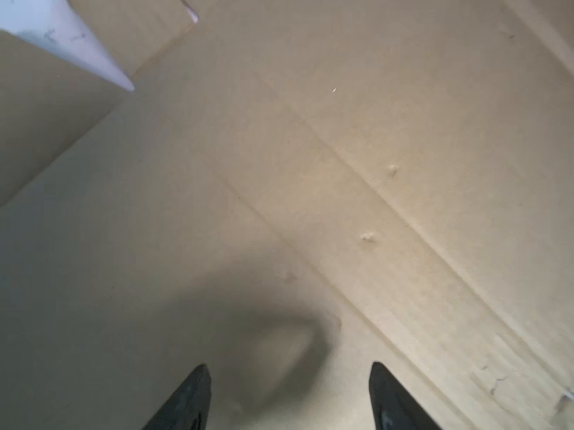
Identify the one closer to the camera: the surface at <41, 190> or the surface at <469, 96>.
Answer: The surface at <41, 190>
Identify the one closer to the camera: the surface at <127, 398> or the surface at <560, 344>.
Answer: The surface at <127, 398>
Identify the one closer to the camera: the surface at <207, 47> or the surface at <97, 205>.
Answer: The surface at <97, 205>
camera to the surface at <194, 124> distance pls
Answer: 0.125 metres
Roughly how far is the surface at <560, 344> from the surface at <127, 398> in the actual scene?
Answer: 0.227 metres
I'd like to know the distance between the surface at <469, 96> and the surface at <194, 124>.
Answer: 0.161 metres
